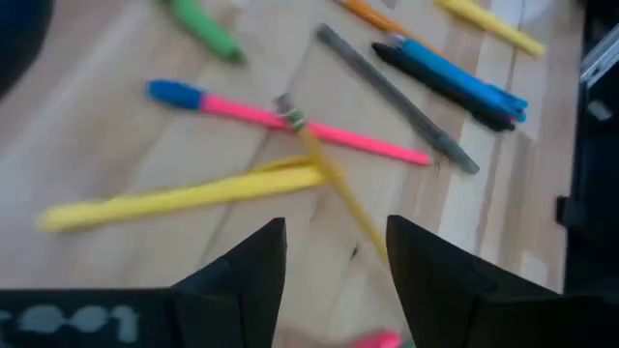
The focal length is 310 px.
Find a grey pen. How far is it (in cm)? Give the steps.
Position in the image: (439, 139)
Endpoints: (318, 29), (476, 172)
Span in pixels = √((476 - 318)² + (172 - 29)²) = 213 px
Real span ≈ 15.5 cm
Depth = focal length × real span / span in pixels = 310 × 15.5 / 213 = 22.6 cm
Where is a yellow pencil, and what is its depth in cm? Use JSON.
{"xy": [293, 115], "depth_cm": 18.0}
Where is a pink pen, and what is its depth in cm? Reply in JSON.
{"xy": [175, 93], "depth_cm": 14.8}
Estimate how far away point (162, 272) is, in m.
0.139
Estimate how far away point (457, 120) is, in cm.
24.0
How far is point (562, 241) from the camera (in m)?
0.268
